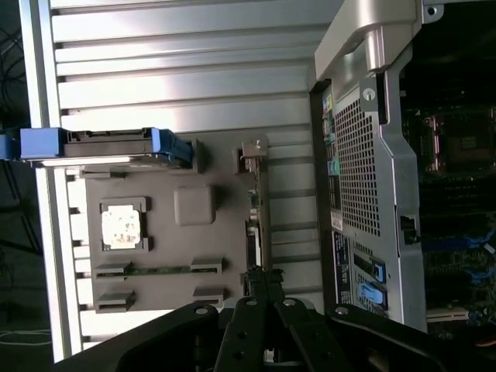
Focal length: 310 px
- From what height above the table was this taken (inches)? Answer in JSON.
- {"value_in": 14.2}
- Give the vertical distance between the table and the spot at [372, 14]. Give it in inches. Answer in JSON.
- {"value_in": 6.2}
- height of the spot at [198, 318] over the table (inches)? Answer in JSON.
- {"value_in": 10.5}
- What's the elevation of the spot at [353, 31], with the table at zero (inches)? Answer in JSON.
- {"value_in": 5.8}
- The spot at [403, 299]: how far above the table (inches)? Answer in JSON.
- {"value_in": 6.1}
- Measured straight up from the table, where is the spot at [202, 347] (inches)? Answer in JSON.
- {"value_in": 10.4}
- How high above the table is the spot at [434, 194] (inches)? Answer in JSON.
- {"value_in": 0.0}
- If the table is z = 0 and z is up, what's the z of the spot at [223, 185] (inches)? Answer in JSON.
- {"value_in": 0.0}
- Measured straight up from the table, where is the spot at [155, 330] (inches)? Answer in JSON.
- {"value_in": 10.8}
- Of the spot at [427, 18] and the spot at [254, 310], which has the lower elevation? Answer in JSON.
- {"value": "spot at [427, 18]"}
